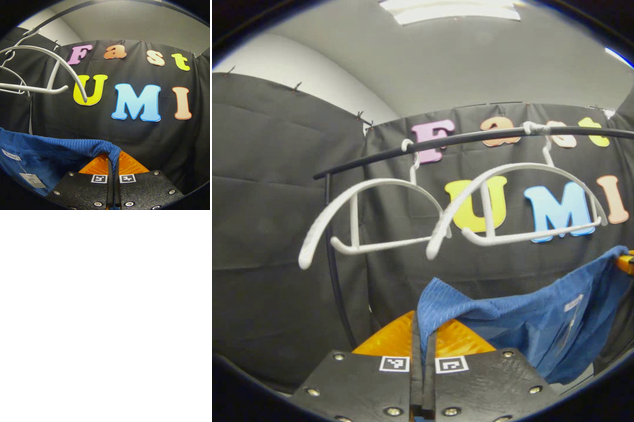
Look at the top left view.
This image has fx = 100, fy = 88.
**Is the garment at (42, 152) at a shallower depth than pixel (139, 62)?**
Yes

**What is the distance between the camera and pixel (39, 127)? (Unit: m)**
0.771 meters

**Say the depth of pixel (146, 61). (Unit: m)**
0.678 meters

